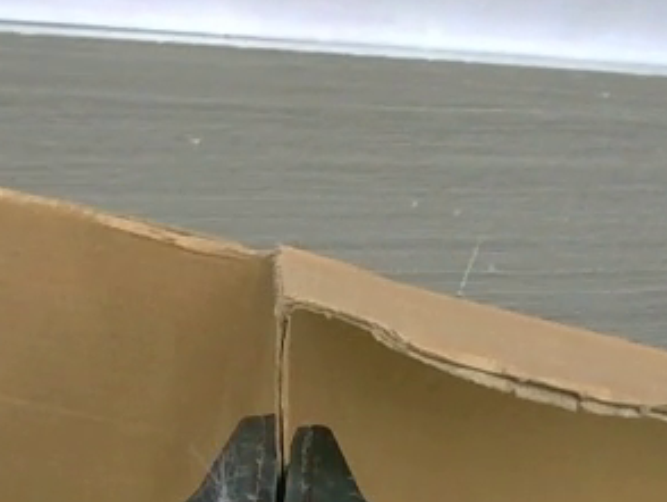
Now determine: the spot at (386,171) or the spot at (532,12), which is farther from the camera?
The spot at (532,12).
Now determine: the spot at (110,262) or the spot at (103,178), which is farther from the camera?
The spot at (103,178).
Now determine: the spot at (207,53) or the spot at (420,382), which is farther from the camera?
The spot at (207,53).
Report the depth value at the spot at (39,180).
39.6 cm.
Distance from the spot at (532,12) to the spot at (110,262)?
41.0 cm.
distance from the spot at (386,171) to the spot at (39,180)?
16.6 cm.
